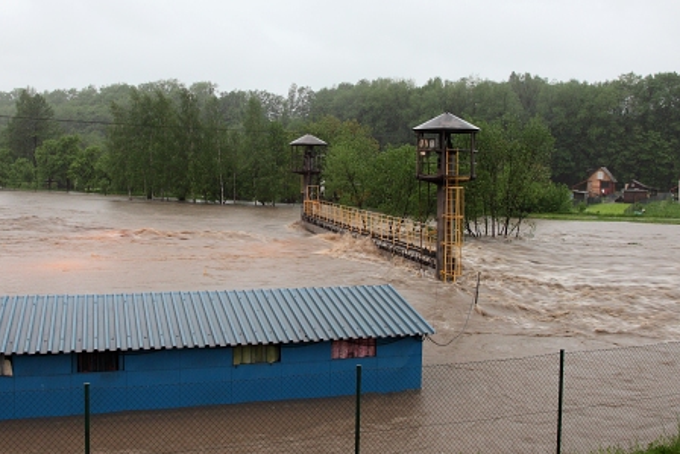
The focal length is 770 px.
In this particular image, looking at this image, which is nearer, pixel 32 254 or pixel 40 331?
pixel 40 331

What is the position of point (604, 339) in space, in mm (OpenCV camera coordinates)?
(6829, 2905, 20350)

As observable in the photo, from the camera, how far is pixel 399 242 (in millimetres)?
34496

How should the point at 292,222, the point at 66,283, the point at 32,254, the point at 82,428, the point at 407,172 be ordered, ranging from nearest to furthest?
the point at 82,428, the point at 66,283, the point at 32,254, the point at 407,172, the point at 292,222

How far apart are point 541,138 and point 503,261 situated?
1607 cm

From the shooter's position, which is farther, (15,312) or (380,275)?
(380,275)

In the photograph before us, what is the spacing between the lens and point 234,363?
13141mm

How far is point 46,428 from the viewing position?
11875mm

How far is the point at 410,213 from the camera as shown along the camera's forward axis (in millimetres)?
49229

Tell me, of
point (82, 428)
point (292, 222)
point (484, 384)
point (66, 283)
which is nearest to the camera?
point (82, 428)

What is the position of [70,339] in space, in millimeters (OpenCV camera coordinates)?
(-4342, 1812, 12195)

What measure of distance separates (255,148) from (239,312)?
2559 inches

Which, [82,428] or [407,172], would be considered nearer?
[82,428]

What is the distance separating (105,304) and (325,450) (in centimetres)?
490

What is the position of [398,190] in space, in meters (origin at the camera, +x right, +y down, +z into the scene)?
(3.60, -2.25, 48.09)

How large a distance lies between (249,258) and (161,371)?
21341 mm

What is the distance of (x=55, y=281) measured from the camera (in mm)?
26511

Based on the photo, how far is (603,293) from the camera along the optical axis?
2718 centimetres

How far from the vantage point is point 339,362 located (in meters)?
13.6

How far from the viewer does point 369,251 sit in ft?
118

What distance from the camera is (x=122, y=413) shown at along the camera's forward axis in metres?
12.5

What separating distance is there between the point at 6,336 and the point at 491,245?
3483 cm

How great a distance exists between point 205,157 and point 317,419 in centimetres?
6852
